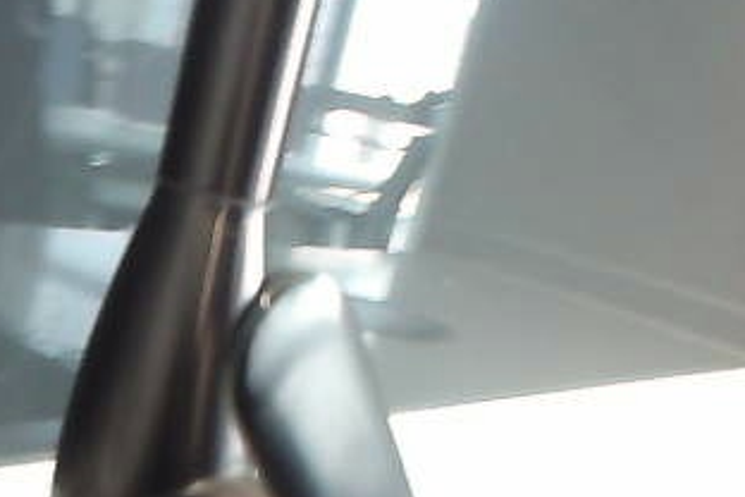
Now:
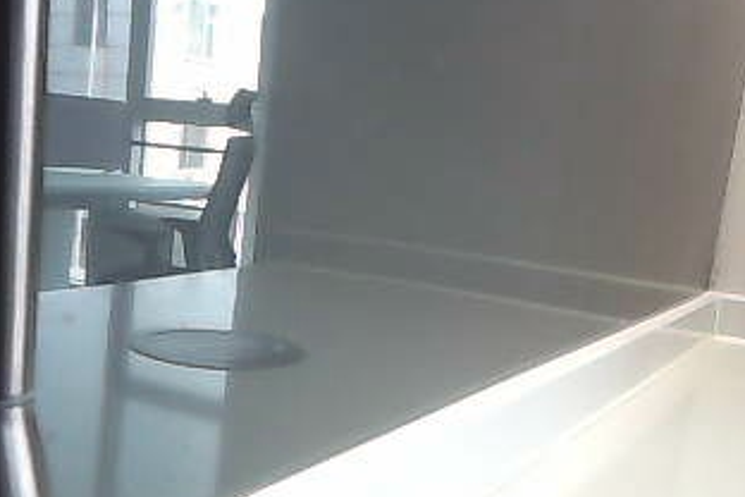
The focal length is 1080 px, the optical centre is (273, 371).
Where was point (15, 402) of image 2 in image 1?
[258, 205]
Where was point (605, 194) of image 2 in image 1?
out of view
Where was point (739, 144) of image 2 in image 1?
out of view
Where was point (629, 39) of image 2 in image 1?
out of view
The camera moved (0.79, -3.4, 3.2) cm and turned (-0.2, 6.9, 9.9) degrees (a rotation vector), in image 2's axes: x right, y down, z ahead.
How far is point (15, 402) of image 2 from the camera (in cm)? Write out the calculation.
Match in image 1: (258, 205)
Lens distortion: small
Without the rotation = (258, 205) rotated by (0.2, -6.9, -9.9) degrees = (99, 216)
Parallax in y = 216 - 402 = -186 px
Pixels from centre = 216 - 371 = -155 px
Depth = (focal length * move down - pixels from centre * move ahead) / parallax = (1080 * (-3.4) - (-155) * 3.2) / (-186) = (-3672 - (-496)) / (-186) = -3176 / (-186) = 17.1 cm
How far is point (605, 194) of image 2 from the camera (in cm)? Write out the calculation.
Match in image 1: out of view, so can't triangulate
Estimated depth: about 80.9 cm
